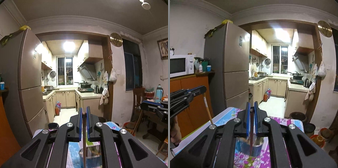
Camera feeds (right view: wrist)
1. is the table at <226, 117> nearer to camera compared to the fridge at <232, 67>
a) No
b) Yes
b
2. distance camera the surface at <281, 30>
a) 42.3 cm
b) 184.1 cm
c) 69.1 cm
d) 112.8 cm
b
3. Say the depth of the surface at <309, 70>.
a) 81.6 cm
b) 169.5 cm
b
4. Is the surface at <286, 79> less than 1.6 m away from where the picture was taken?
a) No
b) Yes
a
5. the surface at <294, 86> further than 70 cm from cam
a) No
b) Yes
b
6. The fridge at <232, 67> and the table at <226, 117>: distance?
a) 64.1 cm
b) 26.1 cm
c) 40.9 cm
a
